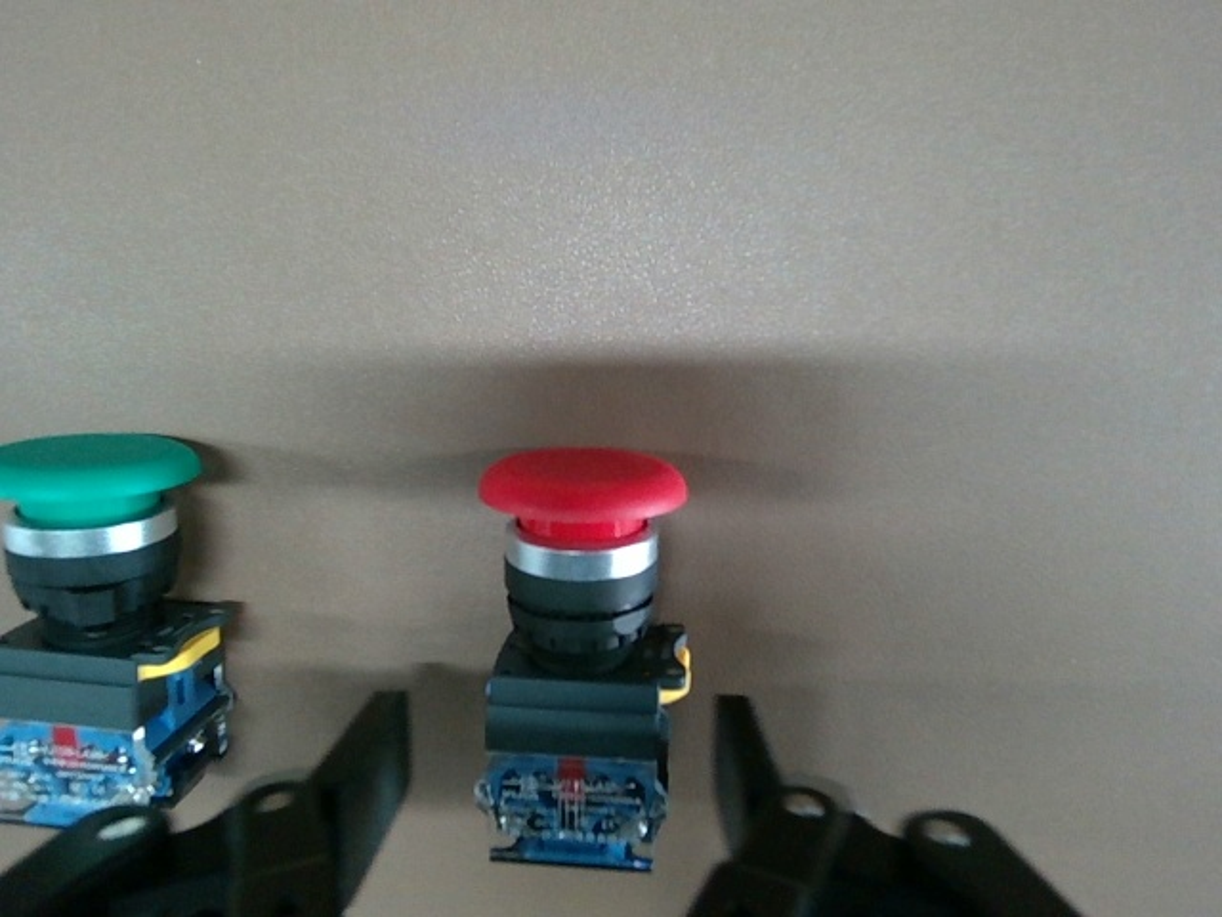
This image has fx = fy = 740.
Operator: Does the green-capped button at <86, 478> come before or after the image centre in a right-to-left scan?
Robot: After
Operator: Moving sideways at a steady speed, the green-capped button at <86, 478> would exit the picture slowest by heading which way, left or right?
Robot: Right
